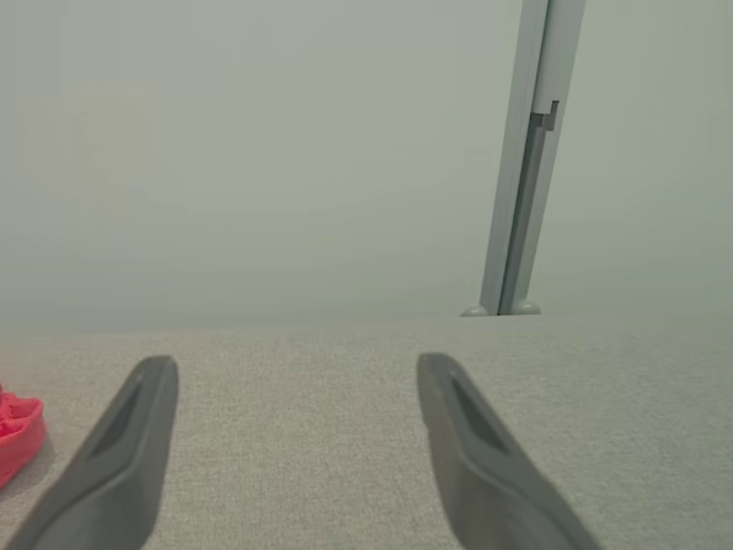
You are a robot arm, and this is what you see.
Question: Depth to the surface at column 723, row 267, please. In cm, please.
Answer: Roughly 89.4cm from the viewpoint.

Question: distance from camera to the surface at column 496, row 343, in cm?
Answer: I'd estimate 46.2cm.

Question: So how far is the surface at column 64, row 314 from the surface at column 193, row 174, in cm?
Answer: Somewhere around 24.4cm.

